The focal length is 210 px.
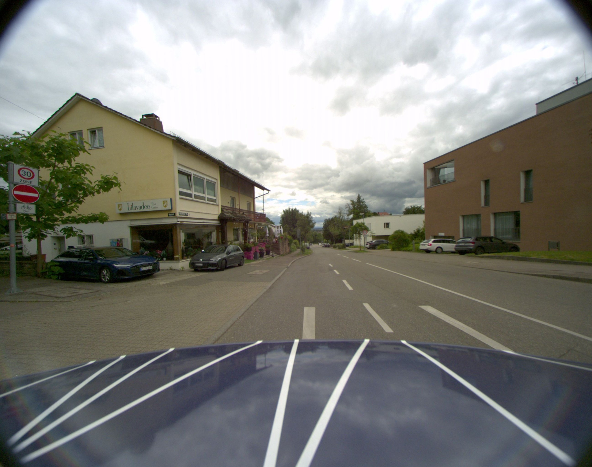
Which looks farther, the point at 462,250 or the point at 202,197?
the point at 462,250

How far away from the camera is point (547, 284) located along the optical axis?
23.3 ft

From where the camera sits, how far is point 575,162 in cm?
1410

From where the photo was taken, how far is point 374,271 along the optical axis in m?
10.7

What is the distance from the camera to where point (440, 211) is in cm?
2527

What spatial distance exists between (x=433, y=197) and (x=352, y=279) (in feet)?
78.1

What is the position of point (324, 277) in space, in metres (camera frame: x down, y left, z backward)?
(1.87, -1.22, -9.21)

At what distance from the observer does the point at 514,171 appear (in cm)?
1756

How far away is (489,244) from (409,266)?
8442mm

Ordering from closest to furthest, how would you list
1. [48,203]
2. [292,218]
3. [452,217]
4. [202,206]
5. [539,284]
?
[539,284]
[48,203]
[202,206]
[452,217]
[292,218]

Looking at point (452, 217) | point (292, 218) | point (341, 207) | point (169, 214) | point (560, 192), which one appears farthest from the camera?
point (292, 218)

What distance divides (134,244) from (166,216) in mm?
2831

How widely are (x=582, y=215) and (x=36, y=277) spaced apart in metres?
30.2

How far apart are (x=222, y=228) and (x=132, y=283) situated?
23.9 ft

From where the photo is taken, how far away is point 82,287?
785 cm

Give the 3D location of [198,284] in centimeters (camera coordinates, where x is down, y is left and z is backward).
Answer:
(195, 392, -826)

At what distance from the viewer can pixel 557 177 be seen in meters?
15.0

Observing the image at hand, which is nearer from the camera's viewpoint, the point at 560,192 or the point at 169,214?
the point at 169,214

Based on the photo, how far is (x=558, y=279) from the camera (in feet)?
24.0

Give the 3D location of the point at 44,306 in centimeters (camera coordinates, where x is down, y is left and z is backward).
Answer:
(189, 675, -556)

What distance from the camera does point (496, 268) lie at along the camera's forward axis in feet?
34.9

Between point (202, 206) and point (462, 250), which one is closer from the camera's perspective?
point (202, 206)

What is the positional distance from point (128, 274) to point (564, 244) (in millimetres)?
26508
